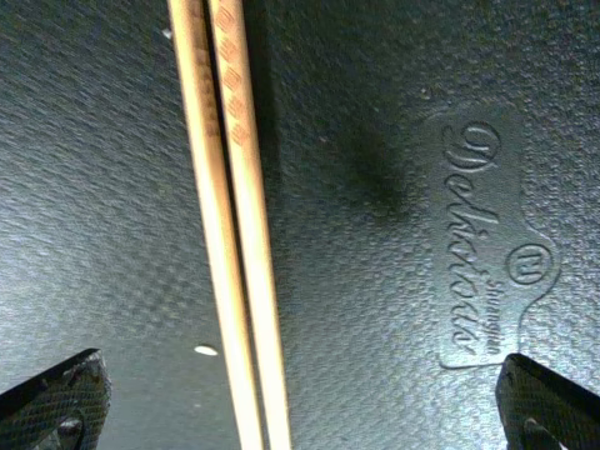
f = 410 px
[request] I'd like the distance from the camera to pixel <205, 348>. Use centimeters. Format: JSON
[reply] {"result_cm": 14.4}
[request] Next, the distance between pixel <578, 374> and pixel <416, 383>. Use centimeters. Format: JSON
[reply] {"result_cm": 5.5}
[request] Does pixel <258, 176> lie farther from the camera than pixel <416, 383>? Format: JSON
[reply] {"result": false}
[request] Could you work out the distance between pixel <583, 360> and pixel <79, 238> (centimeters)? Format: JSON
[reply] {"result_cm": 17.5}
